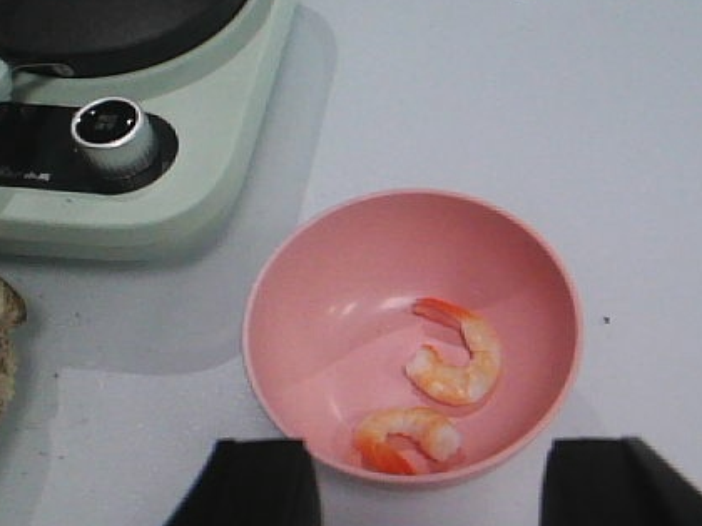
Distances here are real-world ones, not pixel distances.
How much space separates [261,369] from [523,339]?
113 millimetres

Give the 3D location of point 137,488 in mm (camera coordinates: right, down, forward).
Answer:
(-91, 97, 360)

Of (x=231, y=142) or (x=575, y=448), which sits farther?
(x=231, y=142)

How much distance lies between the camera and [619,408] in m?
0.351

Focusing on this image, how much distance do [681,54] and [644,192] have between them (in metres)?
0.113

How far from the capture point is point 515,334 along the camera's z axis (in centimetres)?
35.1

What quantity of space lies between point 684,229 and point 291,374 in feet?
0.698

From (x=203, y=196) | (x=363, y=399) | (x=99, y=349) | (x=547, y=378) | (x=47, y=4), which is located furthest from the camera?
(x=47, y=4)

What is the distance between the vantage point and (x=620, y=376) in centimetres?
36.0

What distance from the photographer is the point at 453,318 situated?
1.200 ft

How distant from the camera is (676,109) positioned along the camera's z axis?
1.483 ft

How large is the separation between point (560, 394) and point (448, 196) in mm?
103

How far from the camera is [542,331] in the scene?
1.115ft

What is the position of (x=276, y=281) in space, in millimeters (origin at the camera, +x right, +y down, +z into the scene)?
(-31, 8, 344)

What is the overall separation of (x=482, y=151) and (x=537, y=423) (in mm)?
202

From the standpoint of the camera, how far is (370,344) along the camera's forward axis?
14.48 inches

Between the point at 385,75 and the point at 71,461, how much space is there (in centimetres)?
27.2

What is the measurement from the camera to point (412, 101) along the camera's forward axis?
0.477m

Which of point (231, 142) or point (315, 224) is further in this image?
point (231, 142)

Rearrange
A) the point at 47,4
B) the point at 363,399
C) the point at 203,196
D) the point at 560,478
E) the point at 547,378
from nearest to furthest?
the point at 560,478 → the point at 547,378 → the point at 363,399 → the point at 203,196 → the point at 47,4

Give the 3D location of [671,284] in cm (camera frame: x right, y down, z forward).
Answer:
(15.5, 1.0, 38.5)

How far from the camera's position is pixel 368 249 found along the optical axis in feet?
1.213

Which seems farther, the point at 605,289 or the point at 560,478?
the point at 605,289
